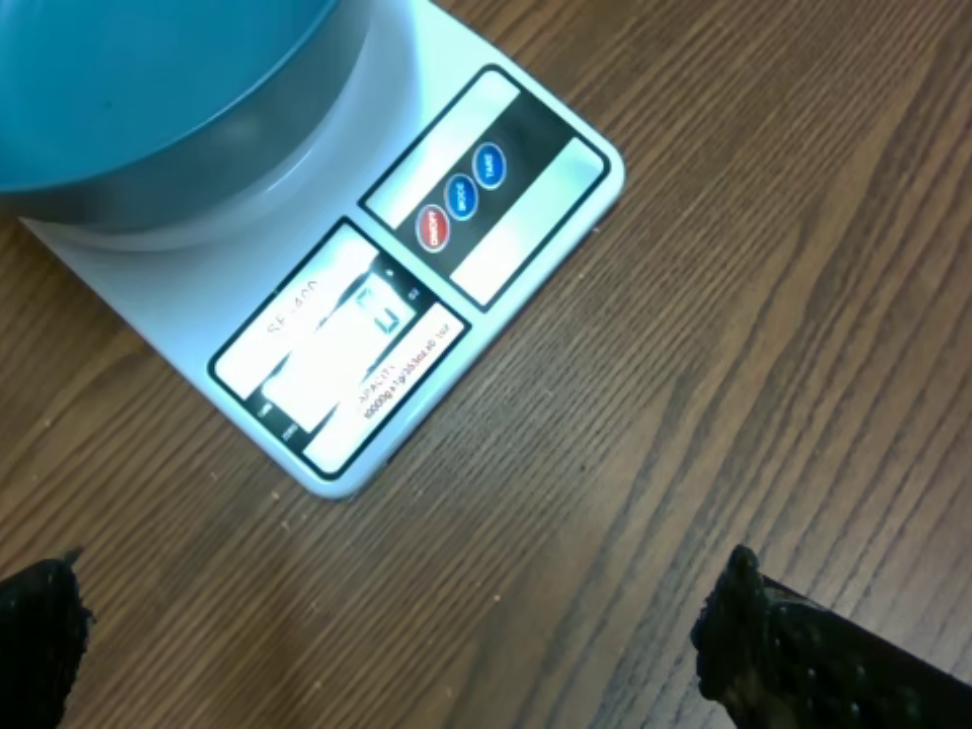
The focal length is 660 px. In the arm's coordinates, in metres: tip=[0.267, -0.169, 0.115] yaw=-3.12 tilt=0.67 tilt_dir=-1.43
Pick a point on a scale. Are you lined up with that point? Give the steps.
Scale: pixel (325, 296)
Where the gripper would land if it went straight down: (437, 549)
Offset right in the image ≈ -0.034 m
Offset up in the image ≈ 0.080 m
Image right, in the arm's axes = (cos(yaw), sin(yaw)) = (cos(-3.12), sin(-3.12)) = (-1.000, -0.022)
Image up, in the arm's axes = (-sin(yaw), cos(yaw)) = (0.022, -1.000)
Move = offset right × image right + offset up × image up = -0.034 × (-1.000, -0.022) + 0.080 × (0.022, -1.000) = (0.036, -0.079) m
Target = tip + move = (0.267, -0.169) + (0.036, -0.079) = (0.303, -0.248) m
Length of the move = √(0.036² + (-0.079)²) = 0.087 m
Lined up (within 0.02 m)? 0.087 ≥ 0.02, so no
